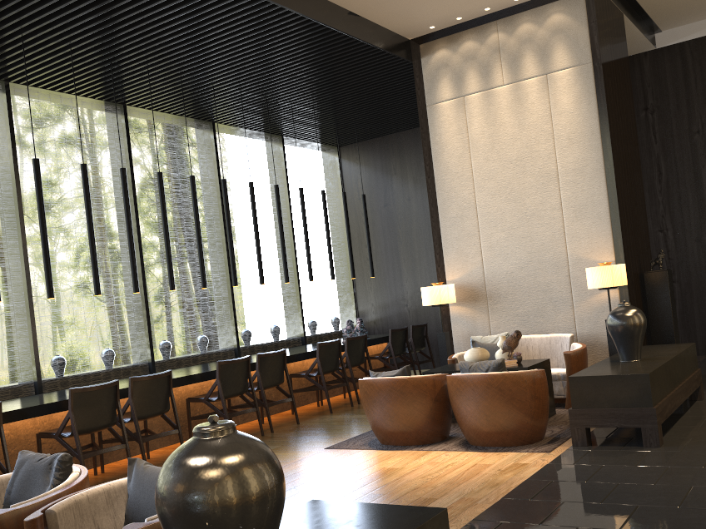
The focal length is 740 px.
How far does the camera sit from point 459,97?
8286 mm

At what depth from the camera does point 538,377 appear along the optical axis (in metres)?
5.53

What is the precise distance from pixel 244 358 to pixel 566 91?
4.28 m

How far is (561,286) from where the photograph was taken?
7.66 metres

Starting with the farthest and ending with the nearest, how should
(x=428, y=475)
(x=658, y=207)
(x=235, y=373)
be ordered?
1. (x=658, y=207)
2. (x=235, y=373)
3. (x=428, y=475)

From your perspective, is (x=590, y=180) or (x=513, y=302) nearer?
(x=590, y=180)

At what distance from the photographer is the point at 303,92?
30.8ft

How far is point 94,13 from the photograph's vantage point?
255 inches

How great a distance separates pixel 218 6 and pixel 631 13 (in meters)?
5.09

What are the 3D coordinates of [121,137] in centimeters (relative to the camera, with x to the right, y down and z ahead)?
(-280, -154, 912)

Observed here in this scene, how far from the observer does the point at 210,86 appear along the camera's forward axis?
348 inches

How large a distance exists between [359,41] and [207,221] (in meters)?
3.81

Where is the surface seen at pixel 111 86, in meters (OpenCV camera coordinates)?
(-2.69, -1.99, 8.41)

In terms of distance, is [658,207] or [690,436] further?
[658,207]

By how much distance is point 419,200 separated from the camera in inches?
473

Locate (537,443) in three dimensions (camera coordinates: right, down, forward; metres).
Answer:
(1.42, 1.38, 5.57)

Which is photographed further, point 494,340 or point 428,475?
point 494,340

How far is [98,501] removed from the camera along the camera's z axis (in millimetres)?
3153

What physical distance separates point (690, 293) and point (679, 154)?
1.87 meters

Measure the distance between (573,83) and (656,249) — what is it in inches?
136

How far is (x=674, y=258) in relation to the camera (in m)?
9.83

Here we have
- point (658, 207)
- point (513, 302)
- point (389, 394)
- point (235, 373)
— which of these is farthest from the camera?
point (658, 207)

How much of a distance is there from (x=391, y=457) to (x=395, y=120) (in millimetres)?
6787
